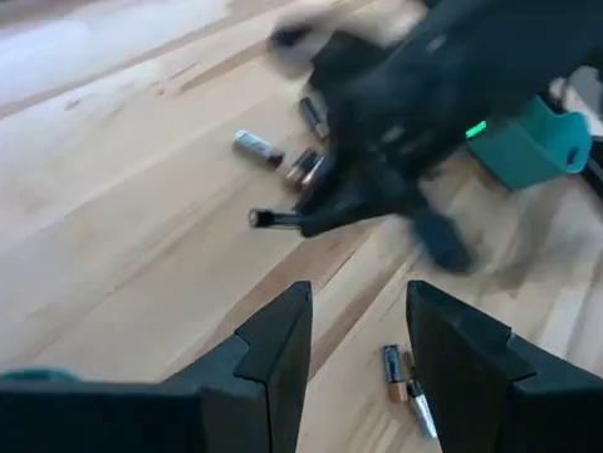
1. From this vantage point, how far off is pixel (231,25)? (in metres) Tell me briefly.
Looking through the camera, pixel (231,25) is about 0.444 metres away.
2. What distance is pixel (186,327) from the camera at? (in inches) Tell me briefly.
Measured from the camera, pixel (186,327) is 12.3 inches away.
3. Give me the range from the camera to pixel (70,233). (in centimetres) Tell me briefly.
The camera sees pixel (70,233) at a depth of 30.7 centimetres.
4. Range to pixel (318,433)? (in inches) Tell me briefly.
The distance between the lens and pixel (318,433) is 12.5 inches.
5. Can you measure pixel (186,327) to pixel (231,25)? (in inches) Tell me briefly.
As the crow flies, pixel (186,327) to pixel (231,25) is 12.6 inches.
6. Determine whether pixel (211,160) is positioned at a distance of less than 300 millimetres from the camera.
nope
